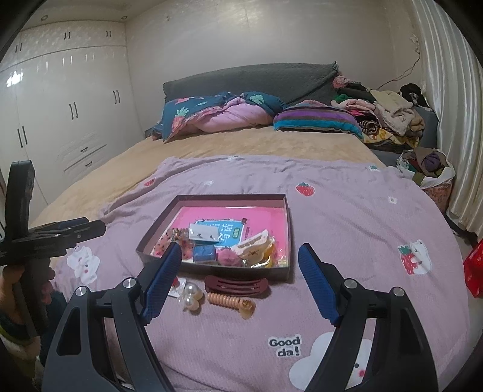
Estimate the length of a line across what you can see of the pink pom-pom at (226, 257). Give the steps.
Real size: about 3.8 cm
Edges: (217, 257), (239, 257)
Size in the image = 239 - 217 = 22 px
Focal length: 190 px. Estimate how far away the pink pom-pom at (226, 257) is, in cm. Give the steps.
Distance from the camera = focal length * real size / size in the image = 190 * 3.8 / 22 = 32.8 cm
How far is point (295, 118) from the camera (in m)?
1.129
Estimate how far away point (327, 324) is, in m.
0.205
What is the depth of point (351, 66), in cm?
144.2
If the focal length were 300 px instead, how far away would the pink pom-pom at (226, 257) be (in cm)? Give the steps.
Distance from the camera = focal length * real size / size in the image = 300 * 3.8 / 22 = 51.8 cm
